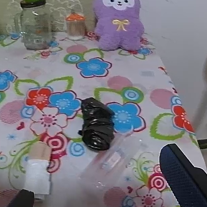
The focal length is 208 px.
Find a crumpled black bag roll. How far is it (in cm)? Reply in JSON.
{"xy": [97, 125], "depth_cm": 30.5}
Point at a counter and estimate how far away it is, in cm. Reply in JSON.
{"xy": [108, 71], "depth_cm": 47.8}
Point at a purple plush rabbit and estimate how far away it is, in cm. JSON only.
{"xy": [119, 17], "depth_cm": 52.9}
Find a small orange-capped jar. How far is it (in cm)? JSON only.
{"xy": [75, 27], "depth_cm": 60.3}
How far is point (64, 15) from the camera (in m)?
0.668
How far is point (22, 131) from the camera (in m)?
0.342
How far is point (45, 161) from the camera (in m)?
0.275
